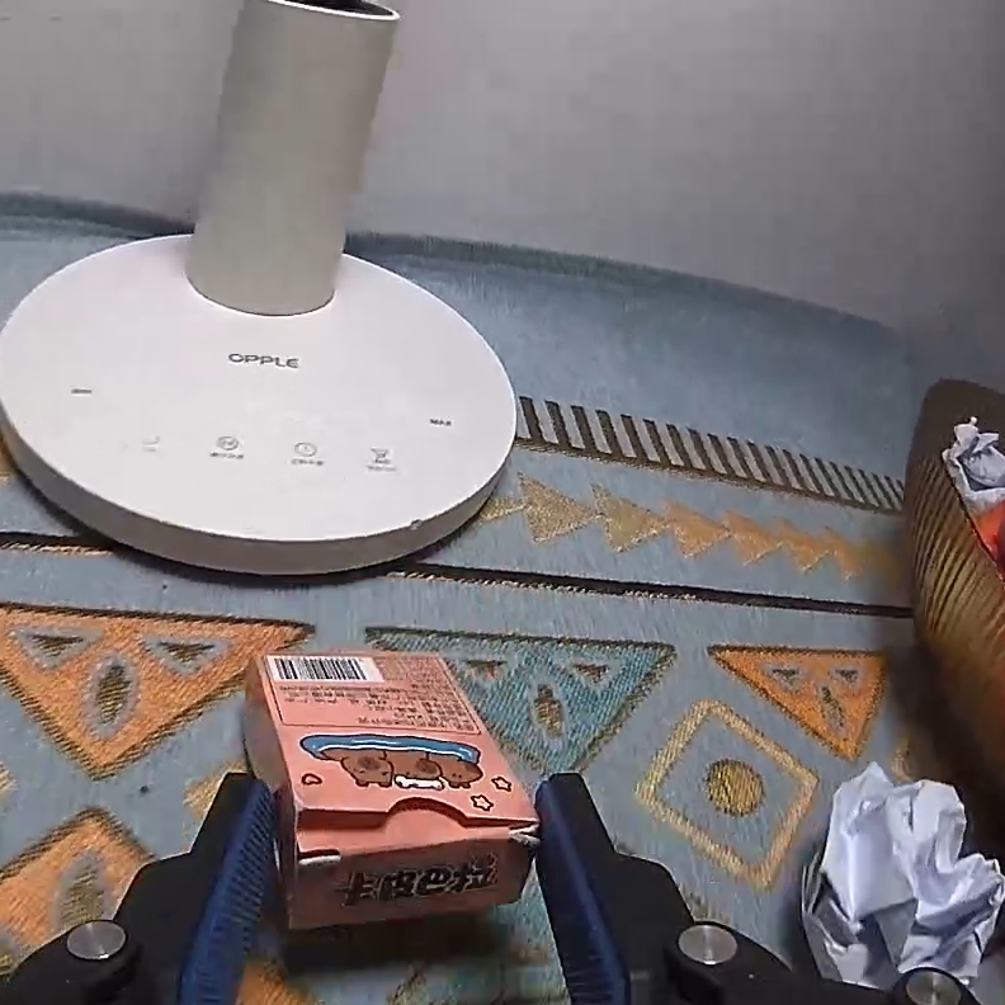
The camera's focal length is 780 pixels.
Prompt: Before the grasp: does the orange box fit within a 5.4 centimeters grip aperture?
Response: yep

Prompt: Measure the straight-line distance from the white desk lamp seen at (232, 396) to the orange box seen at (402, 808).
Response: approximately 13.1 centimeters

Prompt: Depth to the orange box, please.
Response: approximately 11.6 centimeters

